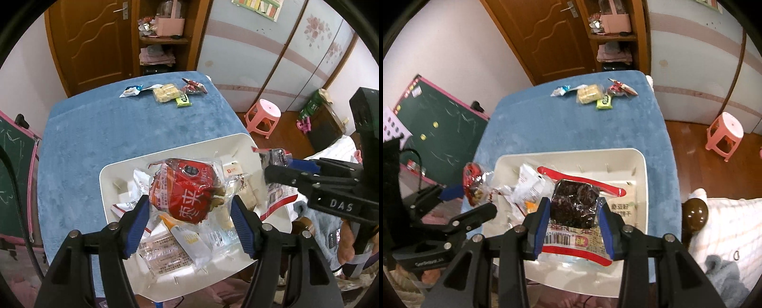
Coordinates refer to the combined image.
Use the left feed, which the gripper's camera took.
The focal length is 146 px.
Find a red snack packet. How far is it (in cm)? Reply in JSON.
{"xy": [187, 189], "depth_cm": 9.4}
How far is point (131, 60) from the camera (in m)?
1.15
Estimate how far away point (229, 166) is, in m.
0.34
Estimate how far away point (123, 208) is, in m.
0.22
